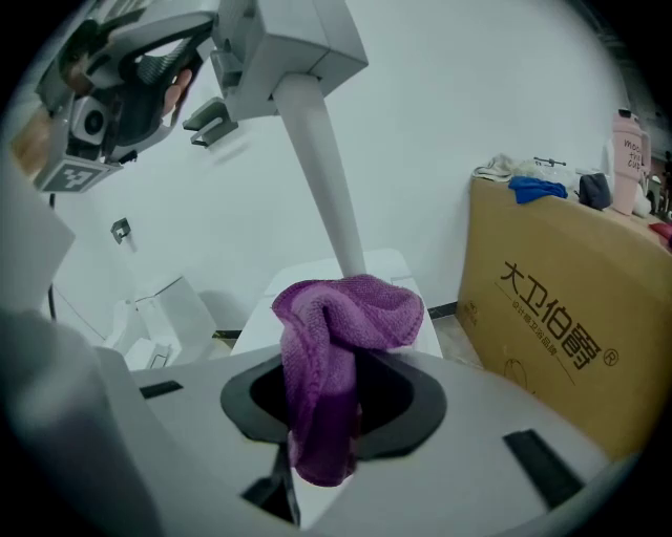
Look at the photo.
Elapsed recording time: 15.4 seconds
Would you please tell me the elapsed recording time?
The elapsed recording time is 15.4 seconds.
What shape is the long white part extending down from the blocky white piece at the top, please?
It is a long, straight rod shape.
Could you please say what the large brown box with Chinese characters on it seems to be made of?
It seems to be made of cardboard.
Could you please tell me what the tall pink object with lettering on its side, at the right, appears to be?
A pink tumbler or bottle
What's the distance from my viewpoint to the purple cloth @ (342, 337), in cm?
The scene depth at the purple cloth @ (342, 337) is 8.5 centimetres.
